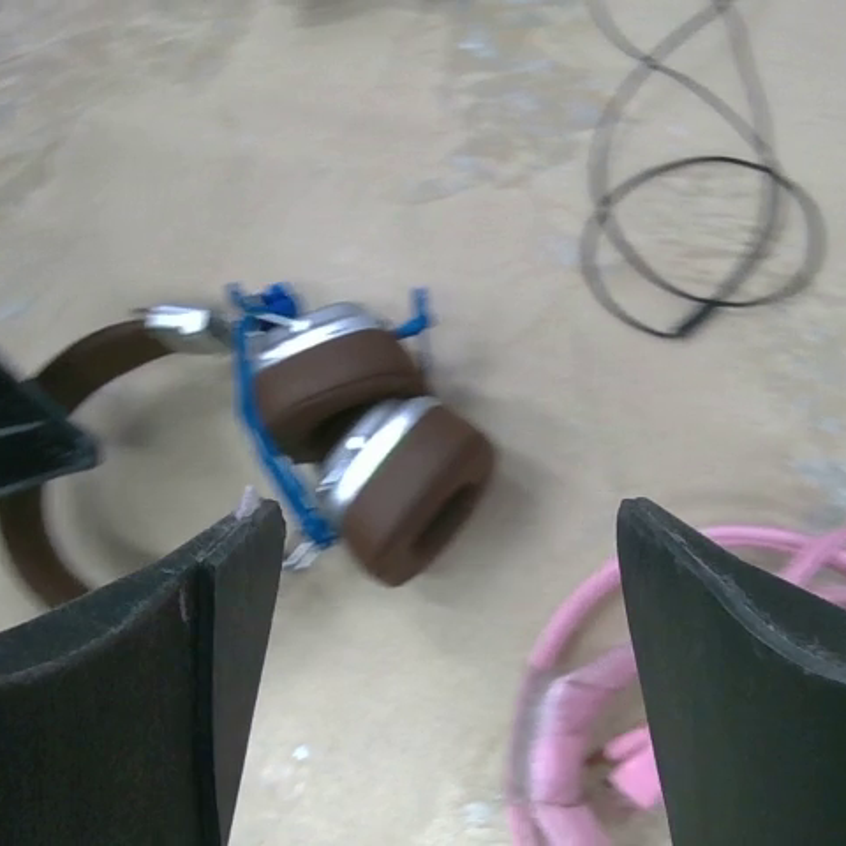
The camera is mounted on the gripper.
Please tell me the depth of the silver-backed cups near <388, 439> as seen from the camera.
29.0 cm
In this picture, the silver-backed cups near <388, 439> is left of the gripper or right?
left
